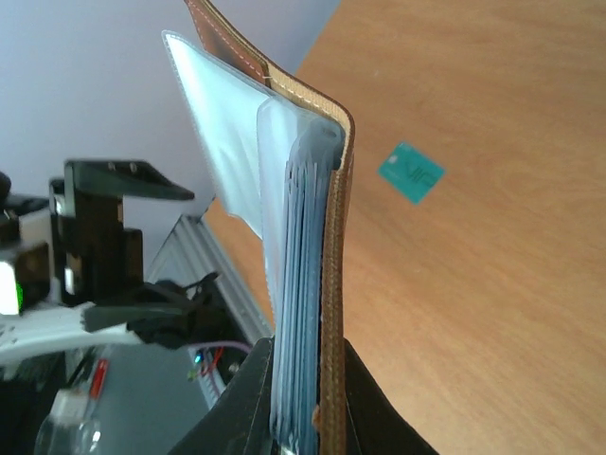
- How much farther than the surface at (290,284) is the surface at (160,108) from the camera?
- About 62.6 centimetres
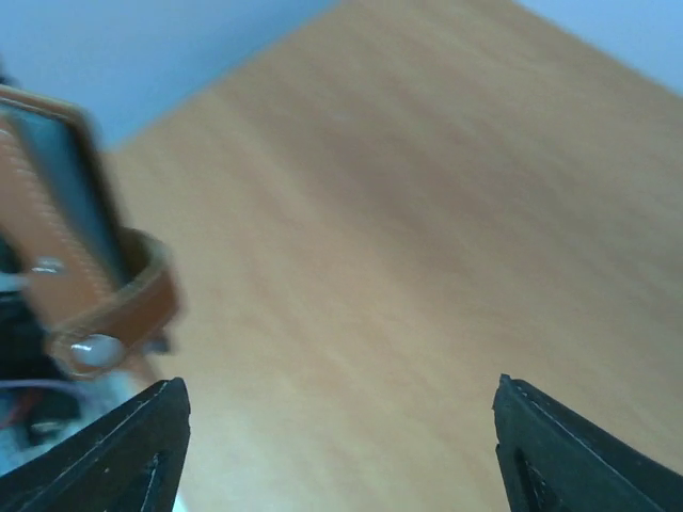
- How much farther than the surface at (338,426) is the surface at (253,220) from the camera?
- About 11.6 centimetres
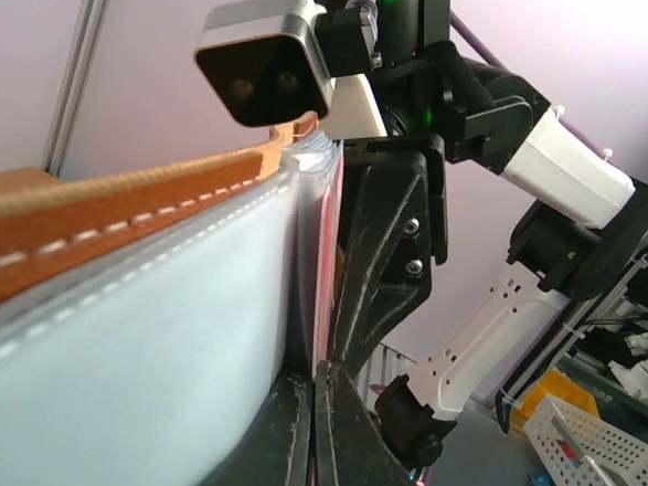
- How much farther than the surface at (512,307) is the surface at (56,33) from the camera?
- About 24.5 centimetres
